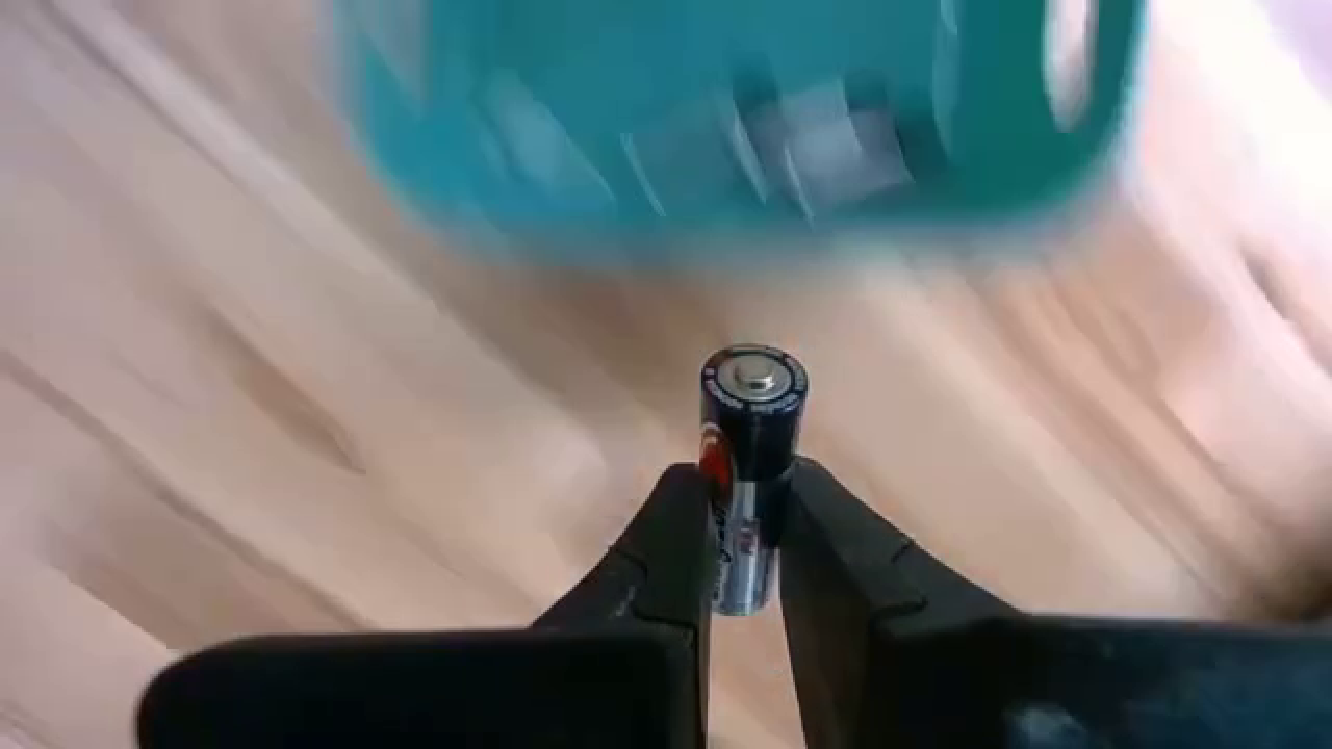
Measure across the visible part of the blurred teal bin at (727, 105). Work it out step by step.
Real size ≈ 21.5 cm
Edge pixels: (354, 126), (1116, 126)
Size in the image = 1116 - 354 = 762 px
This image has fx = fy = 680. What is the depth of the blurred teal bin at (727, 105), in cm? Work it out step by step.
Depth = focal length · real size / size in the image = 680 · 21.5 / 762 = 19.2 cm
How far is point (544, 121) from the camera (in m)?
0.180
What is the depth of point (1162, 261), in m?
0.205
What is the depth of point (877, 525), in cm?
8.1
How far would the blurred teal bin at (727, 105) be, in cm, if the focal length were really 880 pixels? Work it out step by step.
Depth = focal length · real size / size in the image = 880 · 21.5 / 762 = 24.8 cm
